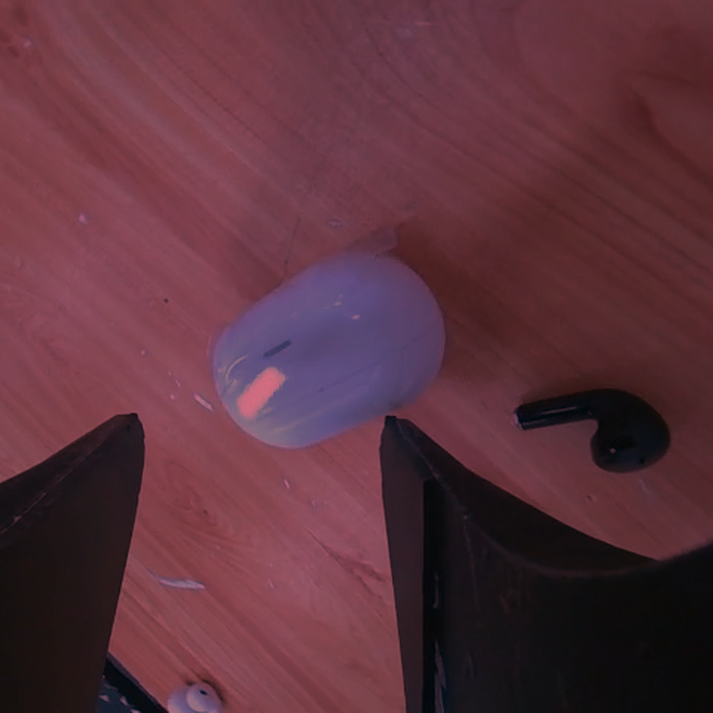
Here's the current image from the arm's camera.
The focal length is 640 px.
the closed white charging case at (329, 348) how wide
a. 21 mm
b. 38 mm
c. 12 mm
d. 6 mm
b

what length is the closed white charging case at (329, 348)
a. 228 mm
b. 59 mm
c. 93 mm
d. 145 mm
b

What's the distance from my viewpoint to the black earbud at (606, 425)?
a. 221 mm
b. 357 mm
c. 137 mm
c

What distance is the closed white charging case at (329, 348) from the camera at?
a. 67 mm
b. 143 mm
b

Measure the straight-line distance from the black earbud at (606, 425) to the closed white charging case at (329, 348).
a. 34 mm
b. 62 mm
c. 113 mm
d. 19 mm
b

